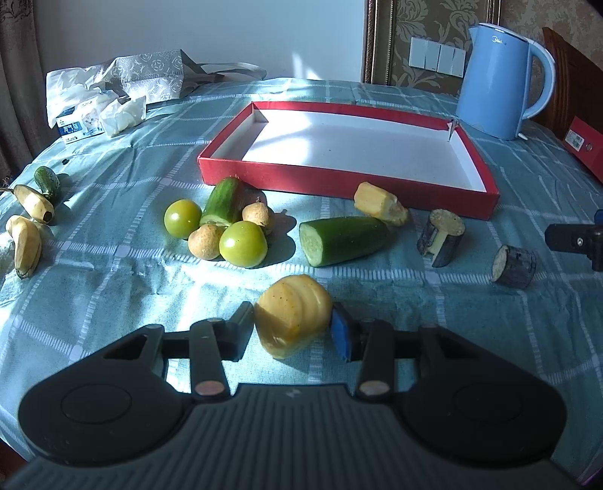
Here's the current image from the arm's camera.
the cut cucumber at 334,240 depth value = 0.196 meters
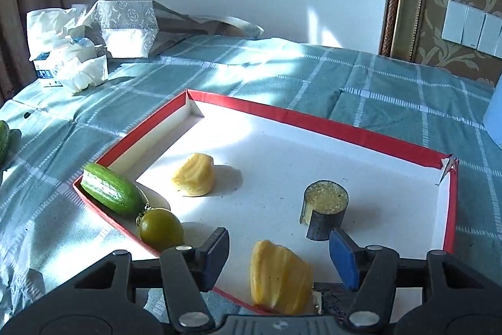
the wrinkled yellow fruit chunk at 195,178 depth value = 0.243 meters
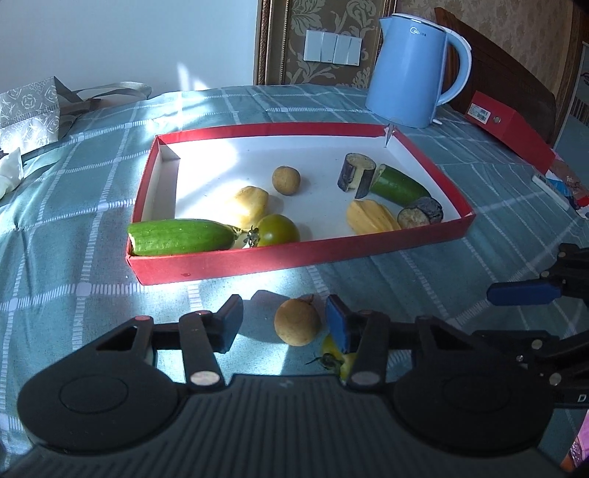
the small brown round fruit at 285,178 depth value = 0.252 meters
